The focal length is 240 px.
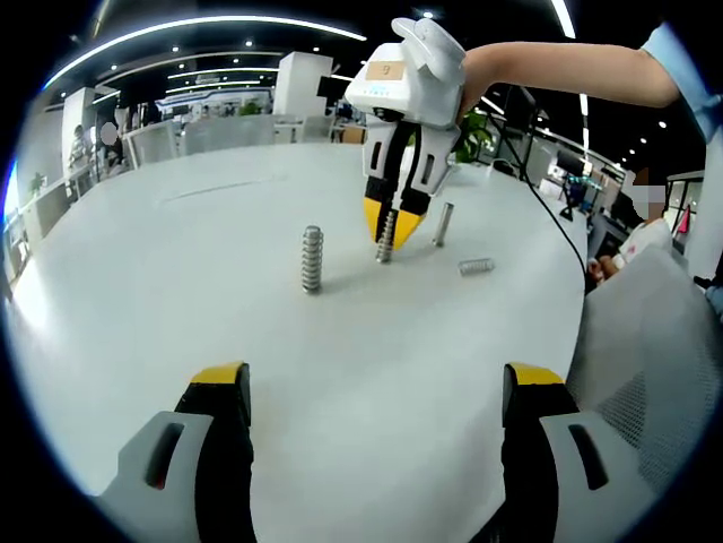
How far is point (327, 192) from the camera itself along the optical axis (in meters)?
0.428

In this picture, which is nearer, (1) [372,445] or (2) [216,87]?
(1) [372,445]

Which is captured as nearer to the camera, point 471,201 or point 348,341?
point 348,341

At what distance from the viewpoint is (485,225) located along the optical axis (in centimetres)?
42.0

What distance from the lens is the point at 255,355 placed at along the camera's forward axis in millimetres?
141

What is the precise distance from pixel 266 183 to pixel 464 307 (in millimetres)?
431

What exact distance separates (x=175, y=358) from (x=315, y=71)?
598.5 cm

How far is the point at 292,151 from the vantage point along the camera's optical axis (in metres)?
0.822

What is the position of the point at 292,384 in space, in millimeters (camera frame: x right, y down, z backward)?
(-49, 74, -130)

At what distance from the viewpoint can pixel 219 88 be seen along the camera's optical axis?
3.827 metres

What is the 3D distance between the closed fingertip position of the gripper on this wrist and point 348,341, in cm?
5.5

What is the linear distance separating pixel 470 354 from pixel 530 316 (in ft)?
0.353

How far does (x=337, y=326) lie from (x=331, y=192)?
1.040ft

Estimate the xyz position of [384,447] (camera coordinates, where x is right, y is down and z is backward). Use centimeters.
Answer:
(0.8, 10.2, -10.5)

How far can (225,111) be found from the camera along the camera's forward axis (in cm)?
419.7

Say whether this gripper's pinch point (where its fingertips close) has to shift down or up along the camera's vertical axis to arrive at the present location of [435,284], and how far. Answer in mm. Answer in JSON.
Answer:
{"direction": "up", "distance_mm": 38}

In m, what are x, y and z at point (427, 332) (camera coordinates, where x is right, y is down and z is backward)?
(0.046, 0.054, -0.184)

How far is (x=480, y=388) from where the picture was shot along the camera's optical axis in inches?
5.60

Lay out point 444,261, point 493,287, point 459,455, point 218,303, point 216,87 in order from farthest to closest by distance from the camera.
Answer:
1. point 216,87
2. point 444,261
3. point 493,287
4. point 218,303
5. point 459,455

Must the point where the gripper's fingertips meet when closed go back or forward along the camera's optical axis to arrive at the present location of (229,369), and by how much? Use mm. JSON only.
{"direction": "back", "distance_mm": 30}

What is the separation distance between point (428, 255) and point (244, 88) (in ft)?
21.867

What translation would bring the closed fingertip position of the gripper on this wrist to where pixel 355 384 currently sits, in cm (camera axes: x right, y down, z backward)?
(-1.3, 1.7, -2.3)

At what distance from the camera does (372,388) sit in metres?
0.137

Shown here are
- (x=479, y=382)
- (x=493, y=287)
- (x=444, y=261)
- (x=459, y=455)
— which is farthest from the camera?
(x=444, y=261)

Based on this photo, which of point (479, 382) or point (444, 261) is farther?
point (444, 261)

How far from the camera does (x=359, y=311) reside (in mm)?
194
